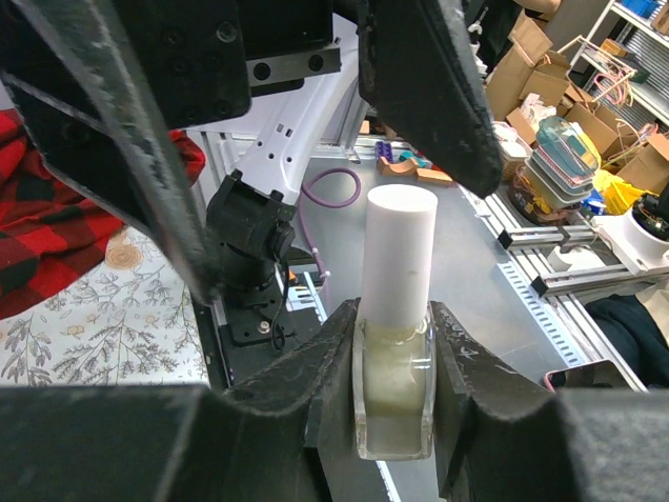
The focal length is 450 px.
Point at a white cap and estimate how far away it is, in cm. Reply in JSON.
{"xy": [399, 255], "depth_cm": 10.0}
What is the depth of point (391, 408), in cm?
10.7
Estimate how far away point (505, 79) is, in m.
3.259
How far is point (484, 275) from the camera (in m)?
0.761
